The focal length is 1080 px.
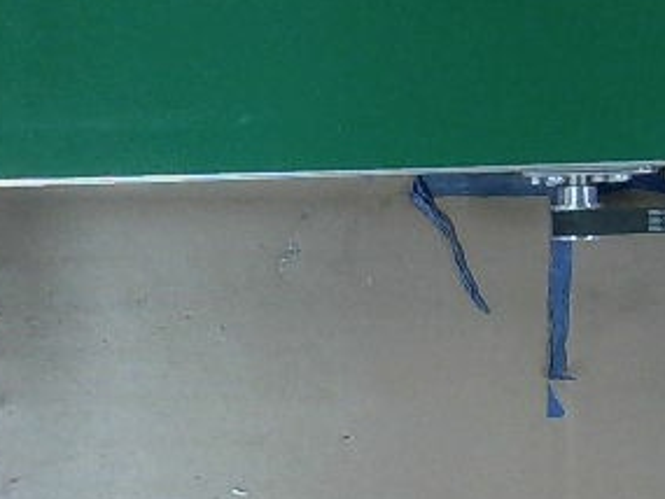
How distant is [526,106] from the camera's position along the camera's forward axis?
39.3 centimetres

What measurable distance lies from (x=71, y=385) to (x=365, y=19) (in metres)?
0.207

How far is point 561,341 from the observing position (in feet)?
1.514

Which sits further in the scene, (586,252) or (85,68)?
(586,252)

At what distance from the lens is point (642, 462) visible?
45.9cm

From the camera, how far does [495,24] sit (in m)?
0.395

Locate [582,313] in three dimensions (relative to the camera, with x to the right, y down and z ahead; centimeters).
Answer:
(10.8, 2.8, 46.0)

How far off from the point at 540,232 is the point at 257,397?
0.466 ft

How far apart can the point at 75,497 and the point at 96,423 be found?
35mm

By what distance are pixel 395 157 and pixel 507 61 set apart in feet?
0.174

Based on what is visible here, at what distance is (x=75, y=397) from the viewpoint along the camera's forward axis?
481 millimetres

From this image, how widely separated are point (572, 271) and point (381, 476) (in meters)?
0.122

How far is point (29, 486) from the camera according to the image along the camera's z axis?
48.3 cm

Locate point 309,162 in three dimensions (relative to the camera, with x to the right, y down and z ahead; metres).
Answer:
(-0.008, -0.032, 0.400)

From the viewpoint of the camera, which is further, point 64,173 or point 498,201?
point 498,201

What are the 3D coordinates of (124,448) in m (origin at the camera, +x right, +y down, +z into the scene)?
(-0.091, 0.088, 0.479)

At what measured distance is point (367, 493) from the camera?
470 millimetres

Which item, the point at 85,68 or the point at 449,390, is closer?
the point at 85,68

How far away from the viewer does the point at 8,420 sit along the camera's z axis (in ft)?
1.586

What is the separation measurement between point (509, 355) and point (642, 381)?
59mm

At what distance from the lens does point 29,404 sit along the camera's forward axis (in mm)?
483
